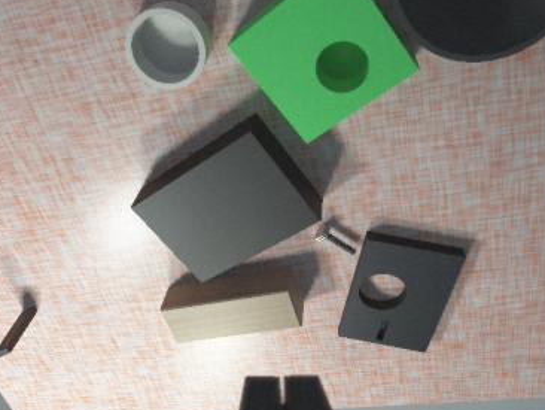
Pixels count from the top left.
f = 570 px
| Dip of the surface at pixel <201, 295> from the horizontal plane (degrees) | 89 |
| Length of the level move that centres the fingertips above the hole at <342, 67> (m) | 0.02 |
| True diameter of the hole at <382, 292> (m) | 0.04 |
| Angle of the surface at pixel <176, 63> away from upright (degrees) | 90 |
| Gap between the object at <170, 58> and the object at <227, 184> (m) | 0.05 |
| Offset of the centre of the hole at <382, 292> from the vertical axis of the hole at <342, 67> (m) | 0.21 |
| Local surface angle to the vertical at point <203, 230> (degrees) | 90 |
